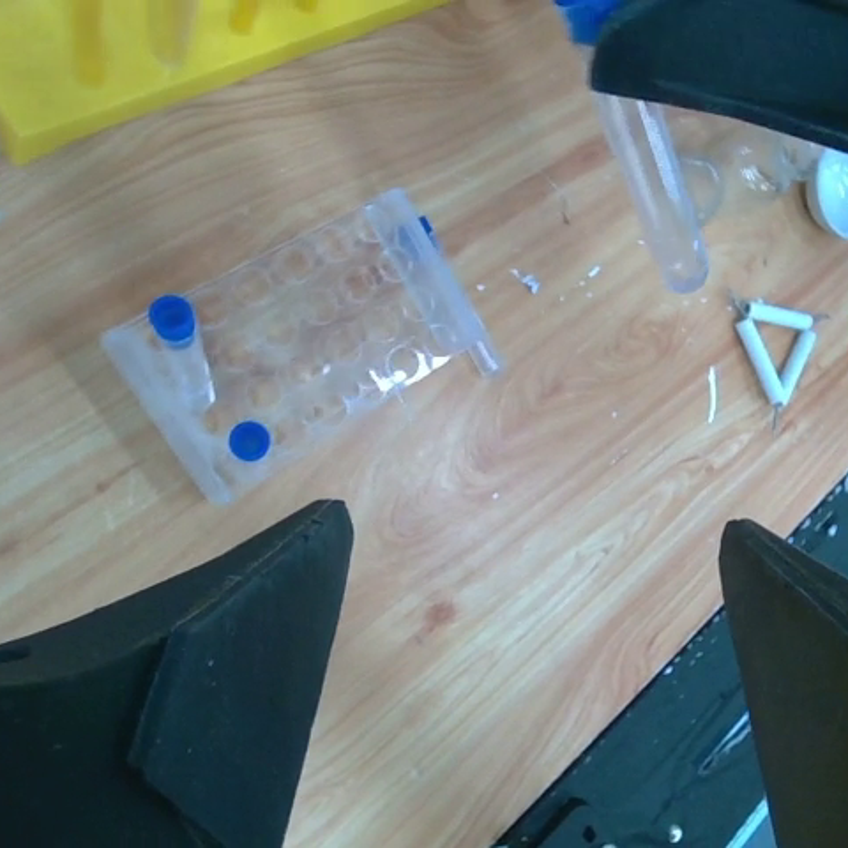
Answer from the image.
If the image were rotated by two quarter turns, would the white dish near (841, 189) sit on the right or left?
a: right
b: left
b: left

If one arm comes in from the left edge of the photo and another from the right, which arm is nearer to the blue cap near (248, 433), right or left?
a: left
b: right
a: left

